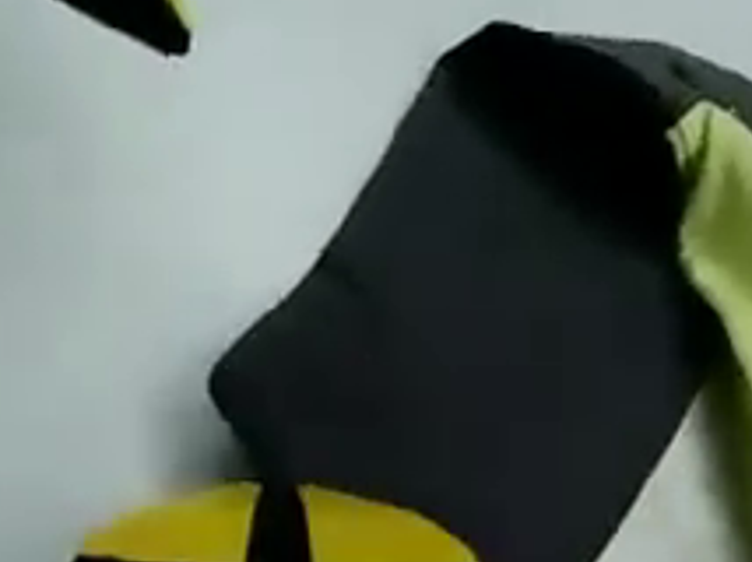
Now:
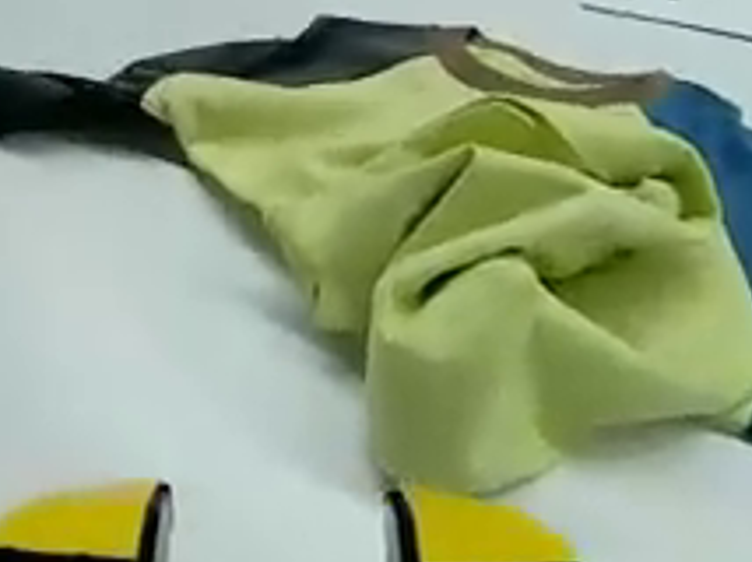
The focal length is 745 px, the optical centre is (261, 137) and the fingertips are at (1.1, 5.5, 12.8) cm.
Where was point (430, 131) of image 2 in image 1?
out of view
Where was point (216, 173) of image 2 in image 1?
[723, 324]
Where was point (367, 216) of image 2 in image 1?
out of view
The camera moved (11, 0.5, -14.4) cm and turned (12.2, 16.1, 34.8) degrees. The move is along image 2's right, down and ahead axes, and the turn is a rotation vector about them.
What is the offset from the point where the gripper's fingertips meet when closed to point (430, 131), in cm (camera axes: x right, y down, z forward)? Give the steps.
Match in image 1: out of view, so can't triangulate
Depth ≈ 26.7 cm
Right of the camera = (x - centre x) × depth / focal length = (430 - 261) × 26.7 / 745 = 6.1 cm
Down from the camera = (y - centre y) × depth / focal length = (131 - 137) × 26.7 / 745 = -0.2 cm
From the fingertips = (right, down, depth) - fingertips = (6.1, -0.2, 26.7) - (1.1, 5.5, 12.8) = (5.0, -5.7, 13.9) cm
Between the fingers? no
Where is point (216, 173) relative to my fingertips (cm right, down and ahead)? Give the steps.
Match in image 1: (723, 324)
Lens distortion: too large to triangulate
Depth ≈ 32.9 cm
Right of the camera = (x - centre x) × depth / focal length = (216 - 261) × 32.9 / 745 = -2.0 cm
Down from the camera = (y - centre y) × depth / focal length = (173 - 137) × 32.9 / 745 = 1.6 cm
From the fingertips = (right, down, depth) - fingertips = (-2.0, 1.6, 32.9) - (1.1, 5.5, 12.8) = (-3.1, -3.9, 20.1) cm
Between the fingers? no
